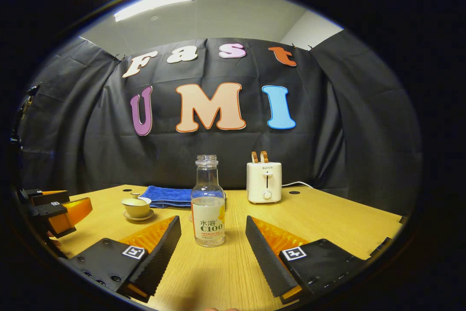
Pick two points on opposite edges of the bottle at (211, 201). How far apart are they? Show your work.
Actual size ≈ 6.0 cm
Edge pixels: (190, 201), (225, 201)
Apparent size = 225 − 190 = 35 px
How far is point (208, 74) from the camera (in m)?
0.685
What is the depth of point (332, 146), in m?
0.573
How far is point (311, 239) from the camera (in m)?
0.185
